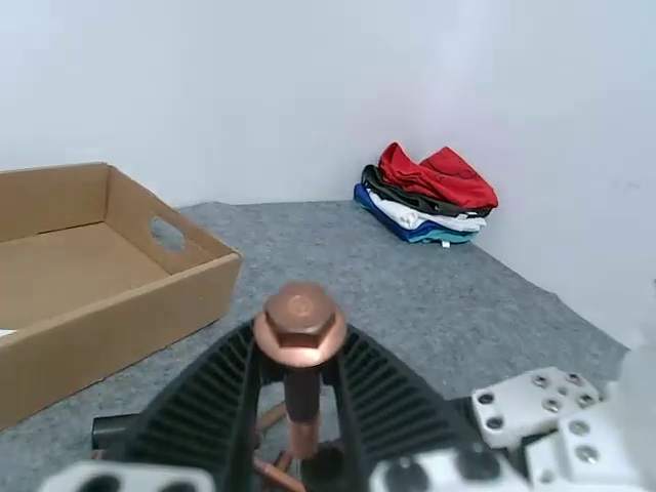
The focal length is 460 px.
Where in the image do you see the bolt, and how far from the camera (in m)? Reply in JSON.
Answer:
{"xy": [299, 313], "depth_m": 0.113}

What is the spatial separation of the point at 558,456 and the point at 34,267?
1.328 feet

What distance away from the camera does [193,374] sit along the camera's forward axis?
100 mm

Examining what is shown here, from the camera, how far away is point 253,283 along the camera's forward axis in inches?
18.59

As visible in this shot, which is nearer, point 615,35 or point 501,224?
point 615,35

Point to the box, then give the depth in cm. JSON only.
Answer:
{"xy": [133, 306], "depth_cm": 29.8}

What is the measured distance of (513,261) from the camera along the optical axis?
72.3 centimetres

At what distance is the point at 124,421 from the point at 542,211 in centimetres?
61.4

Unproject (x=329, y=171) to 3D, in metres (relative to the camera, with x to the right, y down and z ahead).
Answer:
(0.004, -0.113, 0.697)

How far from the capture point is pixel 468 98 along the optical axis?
74.3cm

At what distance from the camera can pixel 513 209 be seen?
713 millimetres

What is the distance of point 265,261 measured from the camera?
0.513m

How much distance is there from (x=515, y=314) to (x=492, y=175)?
9.46 inches

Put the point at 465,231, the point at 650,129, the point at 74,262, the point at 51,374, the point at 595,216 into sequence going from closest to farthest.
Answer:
the point at 51,374 < the point at 74,262 < the point at 650,129 < the point at 595,216 < the point at 465,231

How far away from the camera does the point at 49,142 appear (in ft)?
1.445

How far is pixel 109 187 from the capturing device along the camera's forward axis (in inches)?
17.93

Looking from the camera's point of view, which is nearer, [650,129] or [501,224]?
[650,129]

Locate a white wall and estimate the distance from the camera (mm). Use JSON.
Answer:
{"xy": [256, 92], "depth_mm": 549}

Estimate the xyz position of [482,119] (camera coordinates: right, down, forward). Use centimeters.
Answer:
(24.5, -20.0, 73.2)

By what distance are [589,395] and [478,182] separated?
62.2cm
